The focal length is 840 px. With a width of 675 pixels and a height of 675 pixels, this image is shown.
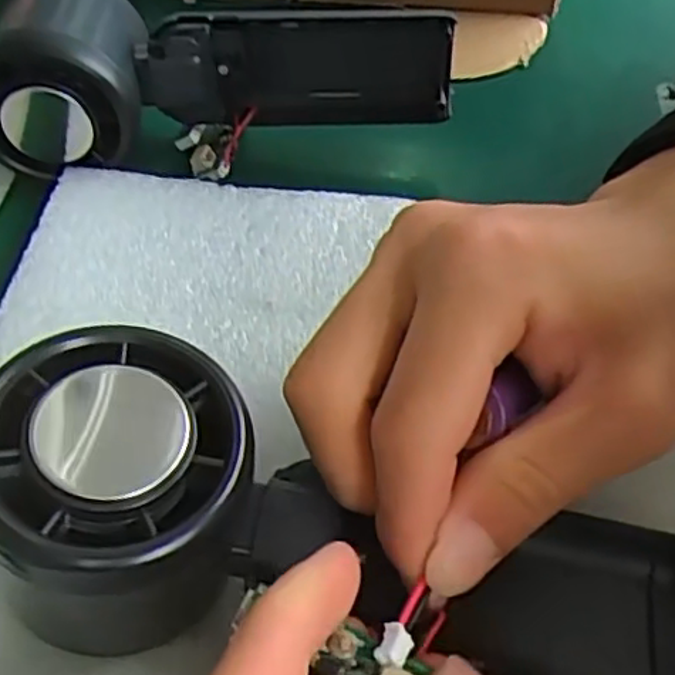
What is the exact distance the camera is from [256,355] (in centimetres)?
24.7

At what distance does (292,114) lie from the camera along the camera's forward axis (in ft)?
1.016

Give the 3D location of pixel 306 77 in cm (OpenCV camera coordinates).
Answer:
(-1.1, -9.5, 30.3)

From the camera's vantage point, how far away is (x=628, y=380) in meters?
0.170

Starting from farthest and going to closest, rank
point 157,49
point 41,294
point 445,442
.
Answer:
point 157,49 > point 41,294 > point 445,442

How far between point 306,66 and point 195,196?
63 mm

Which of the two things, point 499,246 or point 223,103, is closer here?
point 499,246

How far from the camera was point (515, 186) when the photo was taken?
14.20 inches

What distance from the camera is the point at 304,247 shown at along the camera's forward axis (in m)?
0.272

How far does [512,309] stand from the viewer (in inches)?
6.49

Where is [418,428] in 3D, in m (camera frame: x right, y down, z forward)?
(0.016, 0.018, 0.163)

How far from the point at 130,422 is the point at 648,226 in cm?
12.5

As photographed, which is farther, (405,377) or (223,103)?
(223,103)

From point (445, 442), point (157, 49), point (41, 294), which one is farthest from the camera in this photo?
point (157, 49)

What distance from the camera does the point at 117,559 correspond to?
0.152 meters

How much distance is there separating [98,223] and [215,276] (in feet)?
0.145

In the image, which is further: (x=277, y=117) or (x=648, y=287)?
(x=277, y=117)

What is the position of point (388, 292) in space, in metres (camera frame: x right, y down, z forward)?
(0.011, -0.010, 0.175)

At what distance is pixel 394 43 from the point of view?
28.8cm

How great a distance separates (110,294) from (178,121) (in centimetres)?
8.6

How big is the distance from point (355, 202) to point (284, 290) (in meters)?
0.046

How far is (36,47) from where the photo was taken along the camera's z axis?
26.2 centimetres

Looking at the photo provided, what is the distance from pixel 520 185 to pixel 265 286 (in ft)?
0.492
